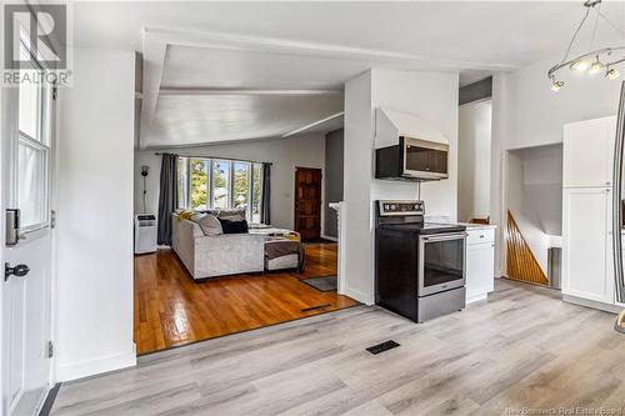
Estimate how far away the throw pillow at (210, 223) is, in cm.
429.7
